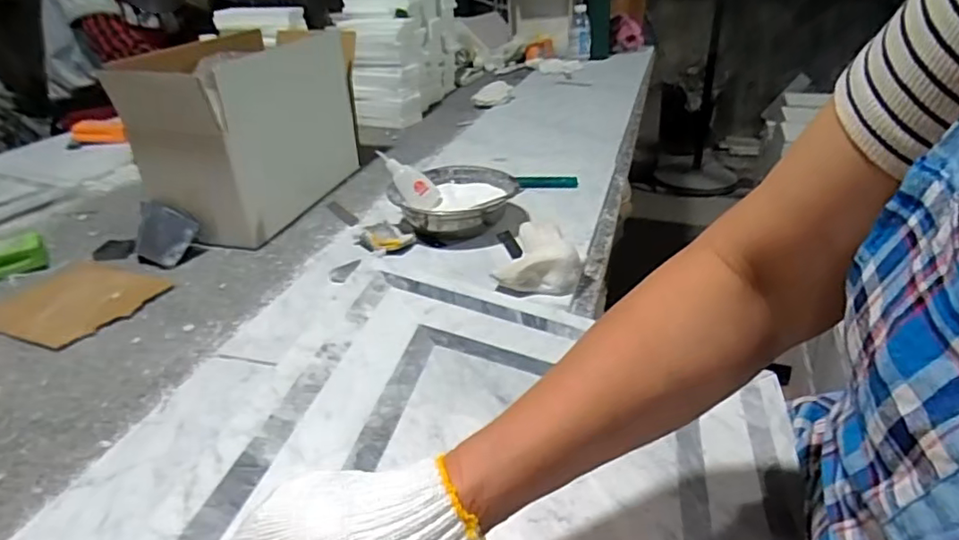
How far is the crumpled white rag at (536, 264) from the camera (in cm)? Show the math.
Endpoints: (491, 272), (581, 272)
Actual span ≈ 9.8 cm
Apparent span = 581 - 491 = 90 px
Focal length ≈ 600 px
Depth = focal length * actual span / apparent span = 600 * 9.8 / 90 = 65.3 cm
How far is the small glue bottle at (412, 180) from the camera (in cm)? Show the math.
Endpoints: (375, 151), (435, 207)
Actual span ≈ 10.8 cm
Apparent span = sqrt((435 - 375)^2 + (207 - 151)^2) = 82 px
Depth = focal length * actual span / apparent span = 600 * 10.8 / 82 = 79.0 cm
